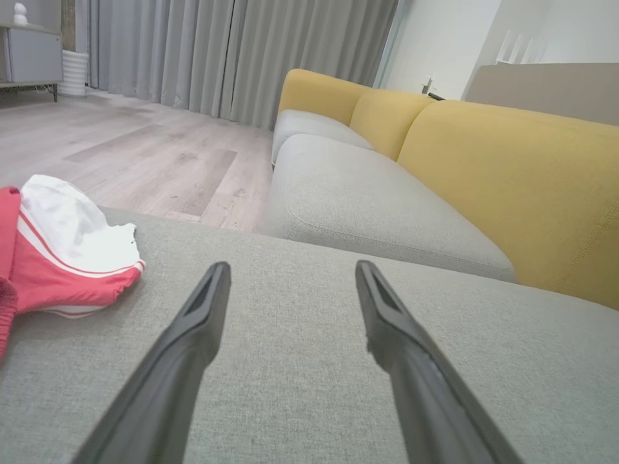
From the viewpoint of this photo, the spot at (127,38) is 304.6 centimeters away.
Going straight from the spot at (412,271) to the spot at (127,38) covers 380.1 centimeters.
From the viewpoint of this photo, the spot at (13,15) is 200.9 centimeters away.
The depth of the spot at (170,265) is 31.5 centimeters.
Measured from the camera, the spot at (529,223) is 80.1 centimeters away.
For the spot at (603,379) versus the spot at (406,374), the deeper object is the spot at (603,379).
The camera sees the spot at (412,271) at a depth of 45.5 centimeters.
